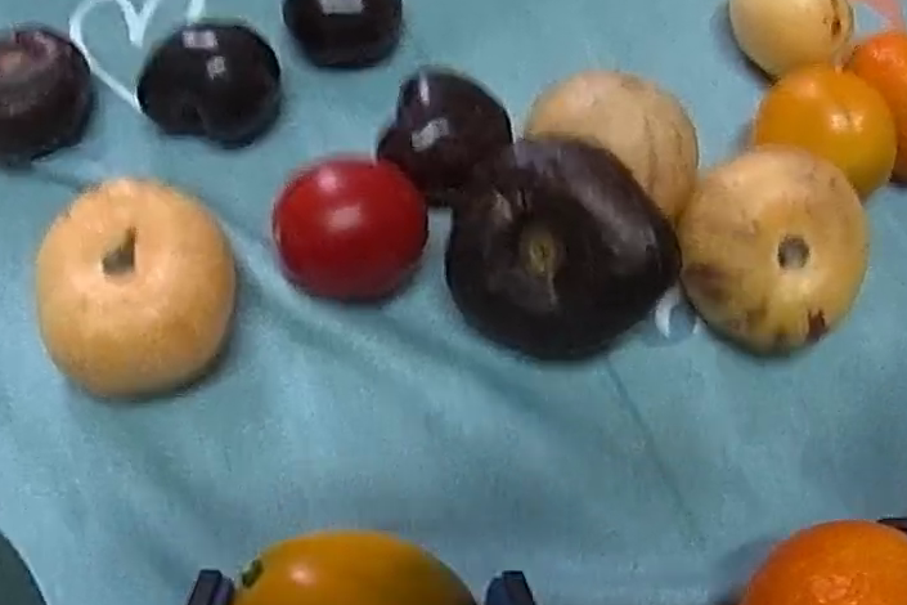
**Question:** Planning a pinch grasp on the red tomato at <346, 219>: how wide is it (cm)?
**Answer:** 3.2

